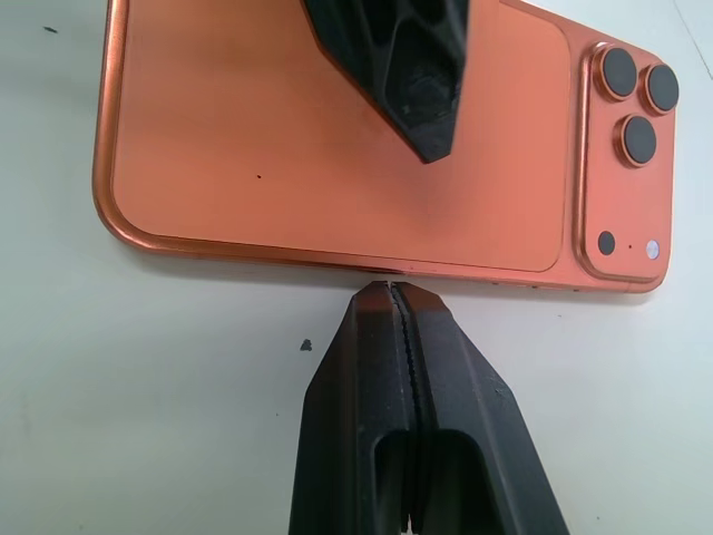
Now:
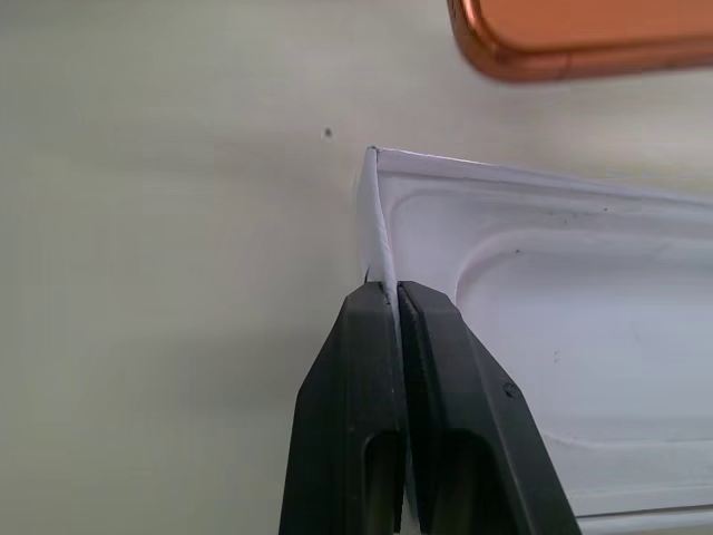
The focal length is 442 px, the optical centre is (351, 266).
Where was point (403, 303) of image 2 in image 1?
on the gripper
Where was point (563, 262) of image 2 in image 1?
out of view
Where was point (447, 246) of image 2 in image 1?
out of view
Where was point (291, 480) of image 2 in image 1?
on the gripper
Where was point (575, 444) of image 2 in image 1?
out of view
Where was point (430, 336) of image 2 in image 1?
on the gripper
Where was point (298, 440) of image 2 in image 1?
on the gripper
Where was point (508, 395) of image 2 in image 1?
on the gripper
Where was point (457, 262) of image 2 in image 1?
out of view
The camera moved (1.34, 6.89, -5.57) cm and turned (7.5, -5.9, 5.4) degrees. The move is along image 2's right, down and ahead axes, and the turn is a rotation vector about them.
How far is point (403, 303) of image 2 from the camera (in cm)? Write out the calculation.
Match in image 1: it moves with the camera, so can't triangulate
Estimated depth ~ 8.2 cm
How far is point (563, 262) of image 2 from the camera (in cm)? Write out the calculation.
Match in image 1: out of view, so can't triangulate
Estimated depth ~ 12.4 cm
